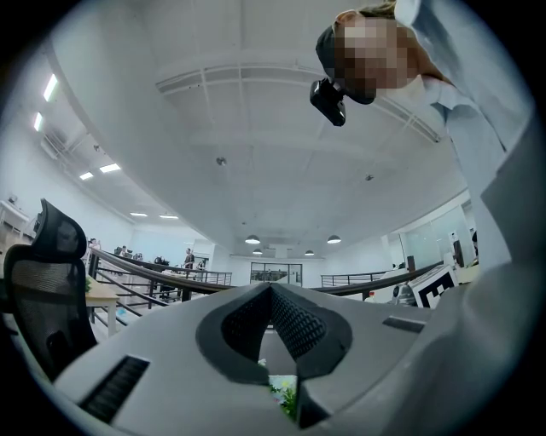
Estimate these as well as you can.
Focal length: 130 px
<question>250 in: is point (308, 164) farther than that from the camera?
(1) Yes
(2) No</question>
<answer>2</answer>
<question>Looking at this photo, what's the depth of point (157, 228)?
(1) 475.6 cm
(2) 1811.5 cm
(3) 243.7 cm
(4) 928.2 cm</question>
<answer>1</answer>
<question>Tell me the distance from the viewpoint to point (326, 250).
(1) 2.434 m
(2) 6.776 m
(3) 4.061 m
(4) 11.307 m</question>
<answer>2</answer>
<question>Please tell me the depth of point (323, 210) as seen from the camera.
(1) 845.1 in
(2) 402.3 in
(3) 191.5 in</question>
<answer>3</answer>
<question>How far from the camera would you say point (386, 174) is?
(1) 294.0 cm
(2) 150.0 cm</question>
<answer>1</answer>
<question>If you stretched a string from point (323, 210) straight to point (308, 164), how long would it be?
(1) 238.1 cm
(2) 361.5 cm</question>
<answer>1</answer>
